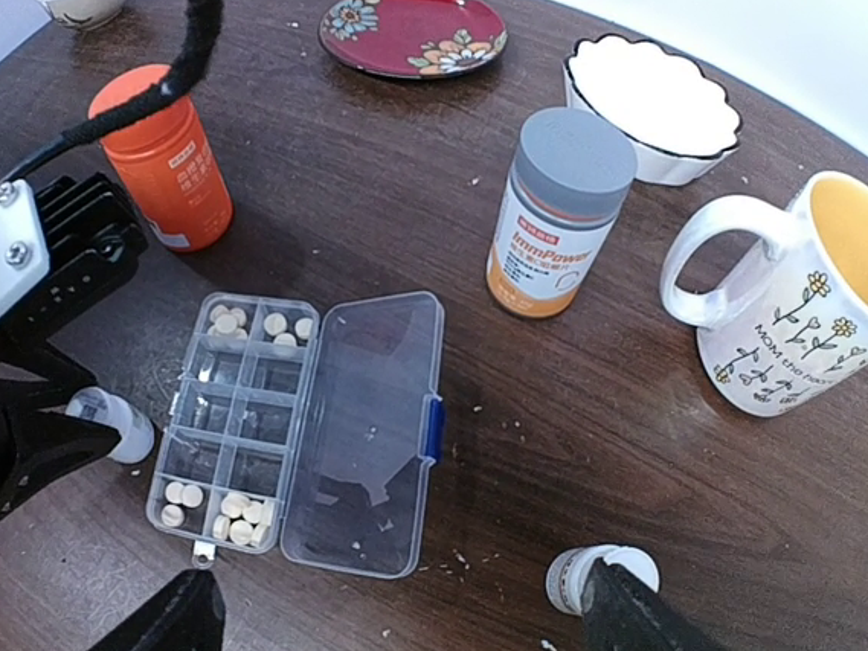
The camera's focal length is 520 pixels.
Input: From the camera's view, is it false that the cap @ (574, 159) is to the left of the gripper?
Output: Yes.
Input: Placing cropped thumbnails of the orange bottle @ (163, 160) and the cap @ (574, 159) side by side in their original left-to-right order, which would be at the left end, the cap @ (574, 159) or the orange bottle @ (163, 160)?
Output: The orange bottle.
